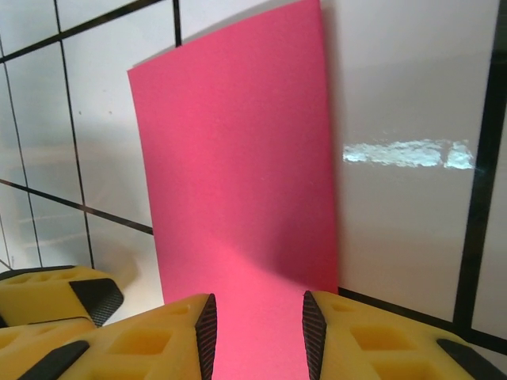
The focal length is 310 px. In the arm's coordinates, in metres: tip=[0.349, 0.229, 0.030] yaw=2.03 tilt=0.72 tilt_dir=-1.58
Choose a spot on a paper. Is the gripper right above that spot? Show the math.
Paper: pixel (238, 174)
Where the gripper would land: (291, 287)
Error right in the picture ≈ -0.021 m
Error up in the picture ≈ 0.038 m
Picture right, in the arm's axes = (cos(yaw), sin(yaw)) = (cos(2.03), sin(2.03)) = (-0.443, 0.896)
Picture up, in the arm's axes = (-sin(yaw), cos(yaw)) = (-0.896, -0.443)
Move = error right * picture right + error up * picture up = -0.021 * (-0.443, 0.896) + 0.038 * (-0.896, -0.443) = (-0.025, -0.036) m
Goal = tip + move = (0.349, 0.229) + (-0.025, -0.036) = (0.324, 0.193) m
Distance to move = sqrt((-0.025)^2 + (-0.036)^2) = 0.044 m
Lined up (within 0.02 m)? 0.044 >= 0.02, so no
